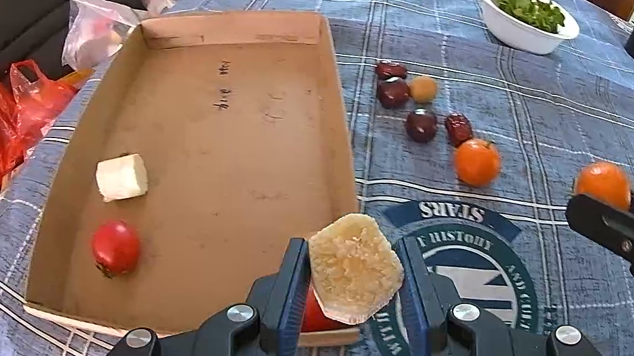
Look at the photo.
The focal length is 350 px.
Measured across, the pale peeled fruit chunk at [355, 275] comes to 27 millimetres.
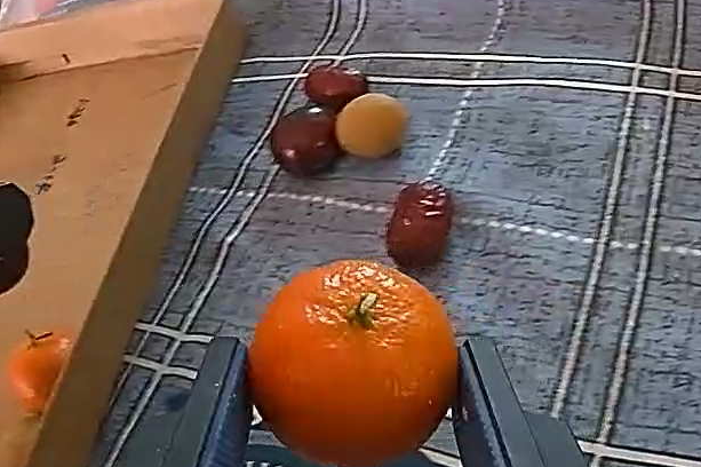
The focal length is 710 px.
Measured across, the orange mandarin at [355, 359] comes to 34 millimetres.
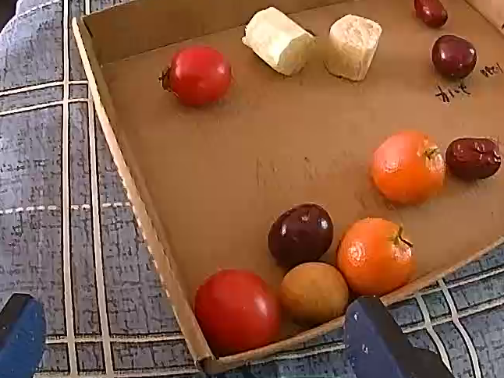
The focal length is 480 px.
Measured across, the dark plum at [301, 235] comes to 29 millimetres.
